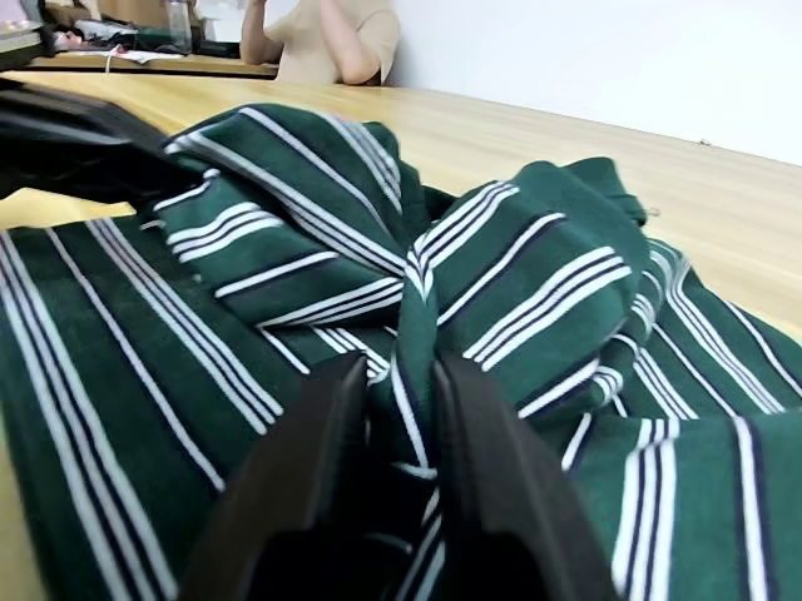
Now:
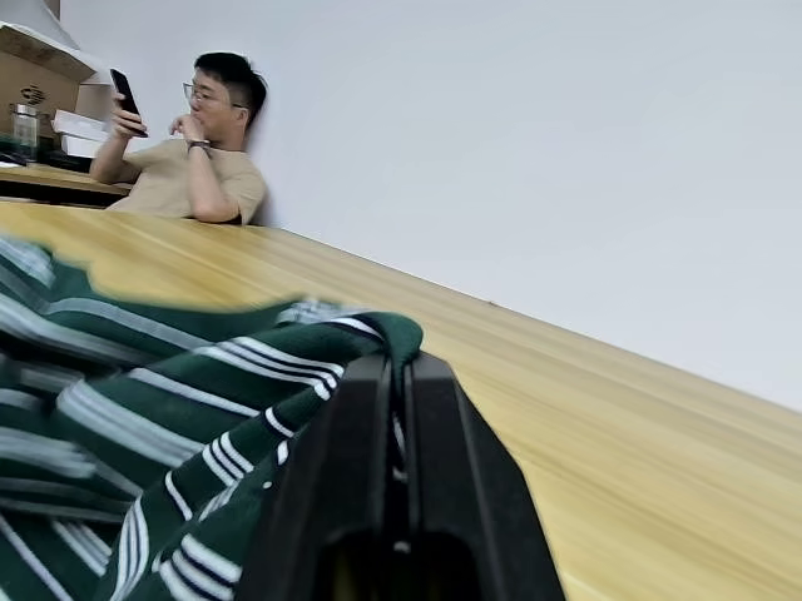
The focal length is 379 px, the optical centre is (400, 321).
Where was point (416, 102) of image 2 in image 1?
out of view
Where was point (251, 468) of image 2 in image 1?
moved
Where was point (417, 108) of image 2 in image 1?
out of view
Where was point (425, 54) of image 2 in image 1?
out of view
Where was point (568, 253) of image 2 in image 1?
out of view
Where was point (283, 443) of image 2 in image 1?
moved
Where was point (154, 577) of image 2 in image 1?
on the gripper
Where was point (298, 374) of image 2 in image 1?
moved
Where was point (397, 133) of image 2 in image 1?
out of view
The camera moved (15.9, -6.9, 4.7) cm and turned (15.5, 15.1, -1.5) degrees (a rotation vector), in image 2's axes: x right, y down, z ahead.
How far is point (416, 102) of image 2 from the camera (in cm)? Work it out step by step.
Match in image 1: out of view, so can't triangulate
Estimated depth ≈ 81.1 cm
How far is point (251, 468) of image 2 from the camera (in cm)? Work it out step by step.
Match in image 1: it moved, so can't triangulate
Estimated depth ≈ 10.0 cm
